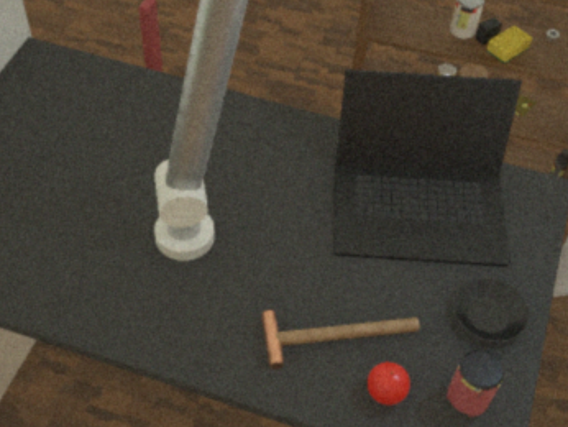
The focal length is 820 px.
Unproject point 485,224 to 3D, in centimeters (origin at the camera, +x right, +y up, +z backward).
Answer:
(41.1, -2.4, -169.7)

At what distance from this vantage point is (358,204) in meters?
1.714

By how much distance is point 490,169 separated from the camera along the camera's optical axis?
5.821 feet

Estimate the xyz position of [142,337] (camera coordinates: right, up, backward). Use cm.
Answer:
(-26.3, -23.0, -150.3)

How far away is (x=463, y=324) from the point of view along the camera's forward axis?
1.531m

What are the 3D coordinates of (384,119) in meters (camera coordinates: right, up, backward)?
(0.208, 0.192, -1.722)

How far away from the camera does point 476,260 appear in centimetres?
163.7

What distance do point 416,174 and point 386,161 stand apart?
6.9 cm

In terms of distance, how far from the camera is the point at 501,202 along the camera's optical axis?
173.6cm

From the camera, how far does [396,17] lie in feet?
8.067

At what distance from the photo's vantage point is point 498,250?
1.655m

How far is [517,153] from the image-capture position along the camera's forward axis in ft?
9.130

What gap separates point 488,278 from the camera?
5.238ft
